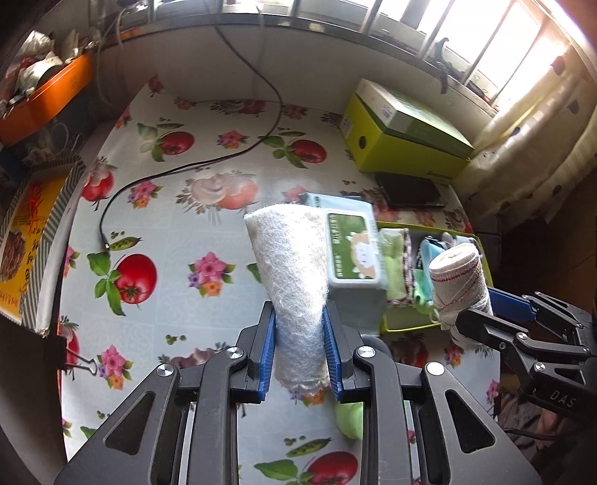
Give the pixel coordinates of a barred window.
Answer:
[466, 41]

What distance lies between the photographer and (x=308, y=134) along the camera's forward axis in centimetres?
41.8

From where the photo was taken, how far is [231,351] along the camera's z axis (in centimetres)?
7.9

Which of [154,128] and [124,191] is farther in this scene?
[154,128]

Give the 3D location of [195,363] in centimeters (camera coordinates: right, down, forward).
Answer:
(-11.4, 12.7, 21.7)

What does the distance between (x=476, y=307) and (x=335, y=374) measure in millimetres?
109

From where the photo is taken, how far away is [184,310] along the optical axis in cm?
24.0

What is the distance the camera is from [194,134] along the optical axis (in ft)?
1.178

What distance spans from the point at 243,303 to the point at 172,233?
13.5 centimetres

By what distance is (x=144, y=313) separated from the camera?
0.736ft

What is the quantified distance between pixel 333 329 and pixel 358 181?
0.346 metres

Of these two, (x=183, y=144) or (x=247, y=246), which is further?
(x=183, y=144)

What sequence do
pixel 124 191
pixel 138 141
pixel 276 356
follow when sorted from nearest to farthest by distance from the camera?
pixel 276 356
pixel 124 191
pixel 138 141

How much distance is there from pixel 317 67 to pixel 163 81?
12.78 inches

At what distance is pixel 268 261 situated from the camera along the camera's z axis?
0.379 feet

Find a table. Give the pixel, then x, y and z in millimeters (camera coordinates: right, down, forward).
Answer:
(231, 306), at (-76, 65, 254)

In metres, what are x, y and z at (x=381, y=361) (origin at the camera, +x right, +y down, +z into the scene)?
(0.030, 0.040, 0.072)

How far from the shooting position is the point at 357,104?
0.365 meters

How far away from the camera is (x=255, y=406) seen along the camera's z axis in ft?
0.691
